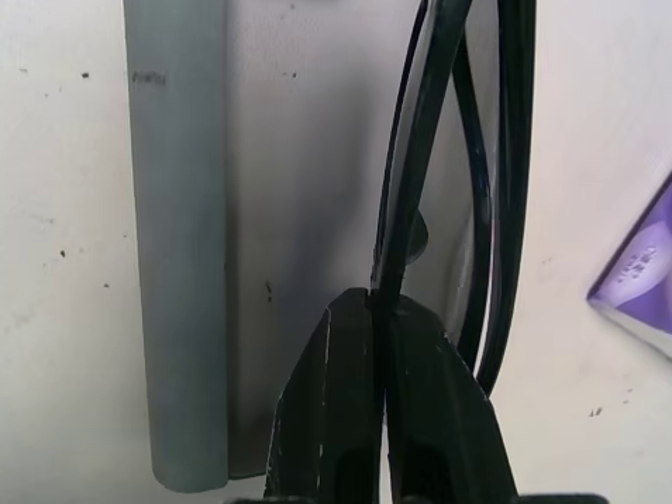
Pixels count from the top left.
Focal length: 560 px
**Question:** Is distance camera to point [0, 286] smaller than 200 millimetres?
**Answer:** Yes.

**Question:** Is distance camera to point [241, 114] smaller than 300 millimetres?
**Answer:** Yes.

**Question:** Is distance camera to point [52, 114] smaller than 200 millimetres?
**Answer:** Yes.

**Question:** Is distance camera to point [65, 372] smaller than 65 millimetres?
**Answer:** No.

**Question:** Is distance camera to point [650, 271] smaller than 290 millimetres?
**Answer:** Yes.

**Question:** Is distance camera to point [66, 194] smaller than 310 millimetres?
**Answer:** Yes.

